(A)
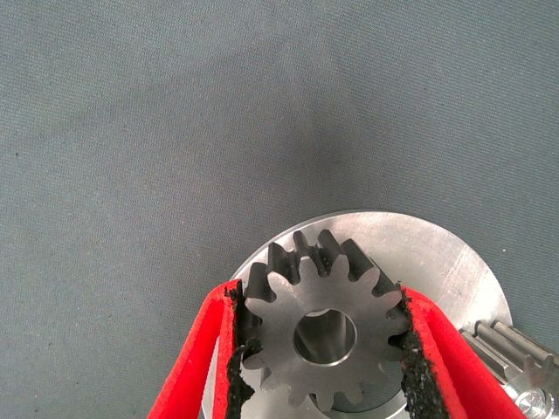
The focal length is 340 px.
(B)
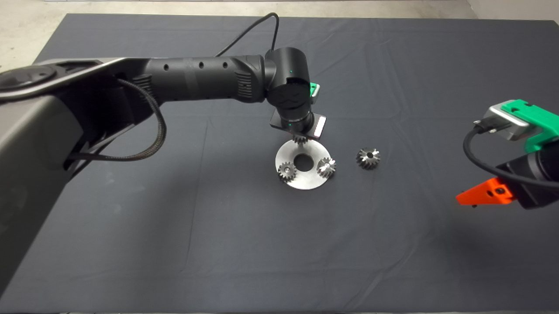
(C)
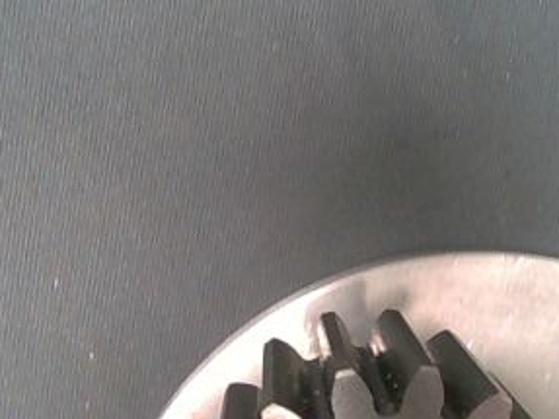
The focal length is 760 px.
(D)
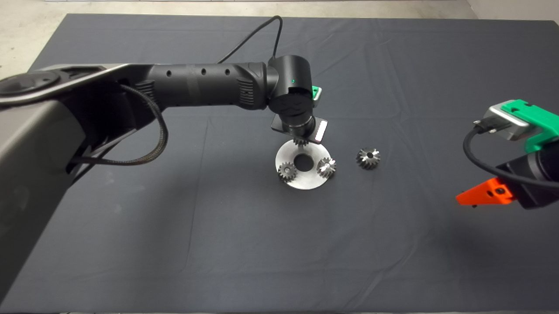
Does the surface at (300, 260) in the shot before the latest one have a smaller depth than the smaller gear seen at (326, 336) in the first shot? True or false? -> false
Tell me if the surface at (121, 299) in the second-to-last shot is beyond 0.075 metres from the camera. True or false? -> true
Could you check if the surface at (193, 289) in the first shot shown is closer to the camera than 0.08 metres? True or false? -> false
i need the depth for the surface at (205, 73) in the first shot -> about 0.133 metres
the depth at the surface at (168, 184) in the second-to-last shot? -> about 0.142 metres
